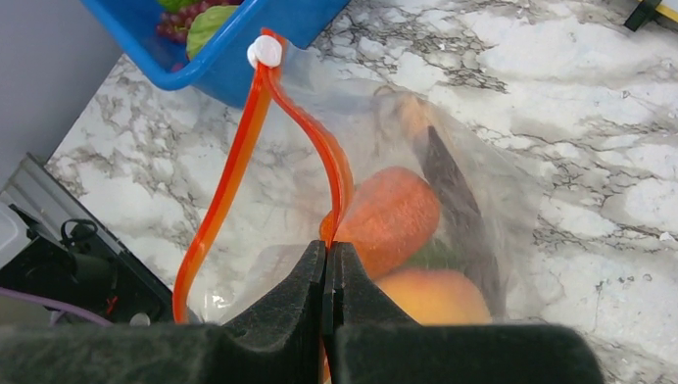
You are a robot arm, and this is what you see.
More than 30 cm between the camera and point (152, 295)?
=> Yes.
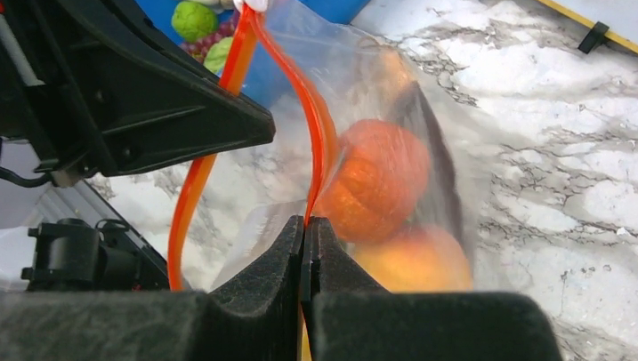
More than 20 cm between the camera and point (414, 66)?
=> Yes.
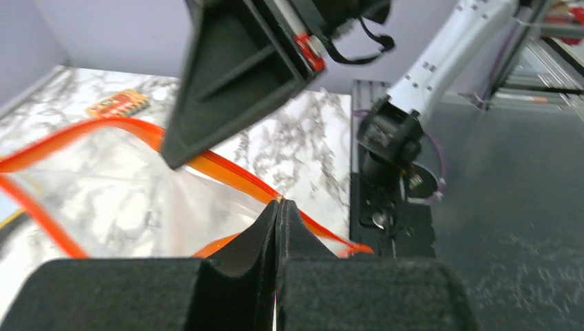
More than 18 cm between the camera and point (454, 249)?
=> Yes.
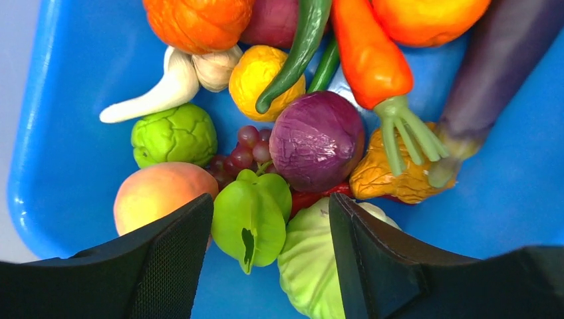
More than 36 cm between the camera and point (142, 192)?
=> No.
